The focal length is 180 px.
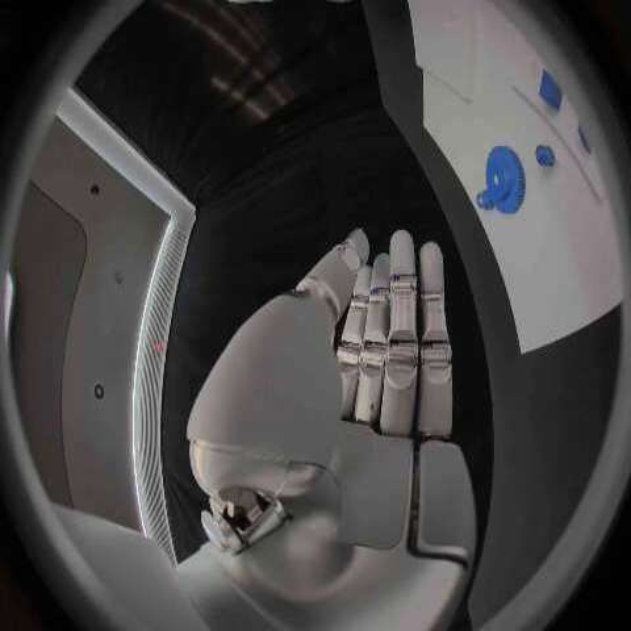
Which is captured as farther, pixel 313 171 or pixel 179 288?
pixel 179 288

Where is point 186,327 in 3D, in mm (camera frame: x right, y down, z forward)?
(-1027, 73, 1168)

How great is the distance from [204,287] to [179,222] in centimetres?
86.4

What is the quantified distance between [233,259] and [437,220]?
1129mm

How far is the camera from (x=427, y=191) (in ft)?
2.064

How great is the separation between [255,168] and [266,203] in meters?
0.421

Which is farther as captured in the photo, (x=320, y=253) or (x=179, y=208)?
(x=179, y=208)

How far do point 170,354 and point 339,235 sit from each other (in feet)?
5.127

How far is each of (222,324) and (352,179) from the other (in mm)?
969

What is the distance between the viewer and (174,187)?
4.348 ft

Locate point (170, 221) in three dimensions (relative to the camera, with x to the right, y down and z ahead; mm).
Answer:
(-1460, -751, 1315)

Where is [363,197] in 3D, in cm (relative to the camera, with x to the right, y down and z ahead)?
(21.3, -44.4, 75.1)

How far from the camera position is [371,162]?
0.767 metres

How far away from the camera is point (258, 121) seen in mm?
951

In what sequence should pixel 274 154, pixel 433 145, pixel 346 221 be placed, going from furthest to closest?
pixel 274 154, pixel 346 221, pixel 433 145

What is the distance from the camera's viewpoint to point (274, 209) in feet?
3.210

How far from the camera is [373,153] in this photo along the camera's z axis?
0.771 metres

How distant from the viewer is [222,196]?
1327 millimetres

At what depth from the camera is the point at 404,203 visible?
66.8cm

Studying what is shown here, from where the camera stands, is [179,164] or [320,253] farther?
[179,164]

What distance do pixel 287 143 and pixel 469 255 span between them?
135.6 cm

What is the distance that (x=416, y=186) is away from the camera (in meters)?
0.656

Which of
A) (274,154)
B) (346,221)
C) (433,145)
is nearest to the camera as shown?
(433,145)
